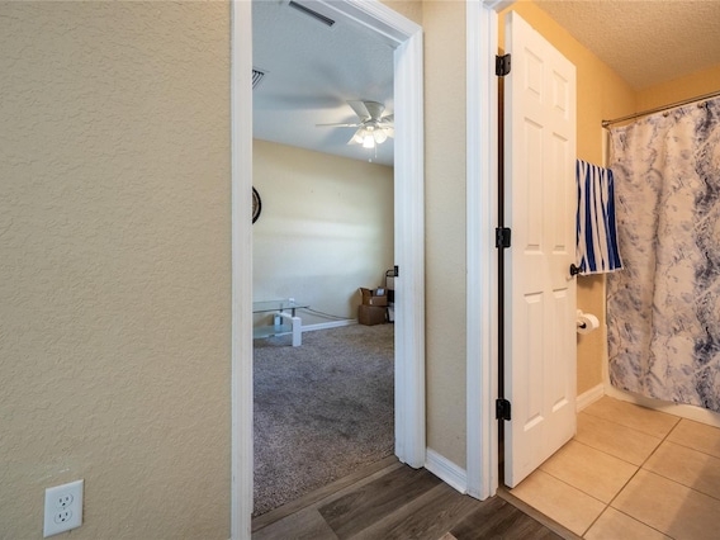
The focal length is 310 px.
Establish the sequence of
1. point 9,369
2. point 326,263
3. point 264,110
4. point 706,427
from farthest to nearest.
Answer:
1. point 326,263
2. point 264,110
3. point 706,427
4. point 9,369

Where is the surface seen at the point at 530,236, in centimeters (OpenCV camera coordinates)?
(77, -15, 139)

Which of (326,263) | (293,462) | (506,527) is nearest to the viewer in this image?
(506,527)

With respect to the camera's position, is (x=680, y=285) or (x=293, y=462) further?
(x=680, y=285)

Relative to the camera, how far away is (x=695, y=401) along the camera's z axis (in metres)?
1.86

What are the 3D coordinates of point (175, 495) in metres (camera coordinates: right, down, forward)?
(-0.55, 0.68, 0.91)

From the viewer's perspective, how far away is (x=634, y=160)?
209cm

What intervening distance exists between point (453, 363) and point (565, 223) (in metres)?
0.95

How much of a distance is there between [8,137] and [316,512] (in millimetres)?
1504

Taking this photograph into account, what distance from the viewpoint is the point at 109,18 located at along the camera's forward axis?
2.63ft

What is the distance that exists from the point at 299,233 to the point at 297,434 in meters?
3.07

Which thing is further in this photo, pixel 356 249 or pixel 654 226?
pixel 356 249

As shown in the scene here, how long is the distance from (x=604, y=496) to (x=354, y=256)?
13.1ft

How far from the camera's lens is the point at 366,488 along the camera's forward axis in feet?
4.37

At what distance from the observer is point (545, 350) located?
1.48 metres

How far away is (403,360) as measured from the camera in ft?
4.93

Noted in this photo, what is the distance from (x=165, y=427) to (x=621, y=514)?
1705 millimetres

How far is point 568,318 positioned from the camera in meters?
1.64

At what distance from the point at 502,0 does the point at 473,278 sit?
44.2 inches

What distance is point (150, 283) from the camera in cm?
87

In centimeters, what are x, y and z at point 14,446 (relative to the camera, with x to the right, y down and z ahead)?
(-82, 42, 71)

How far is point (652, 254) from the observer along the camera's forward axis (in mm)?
2040

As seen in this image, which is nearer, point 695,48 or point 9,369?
point 9,369
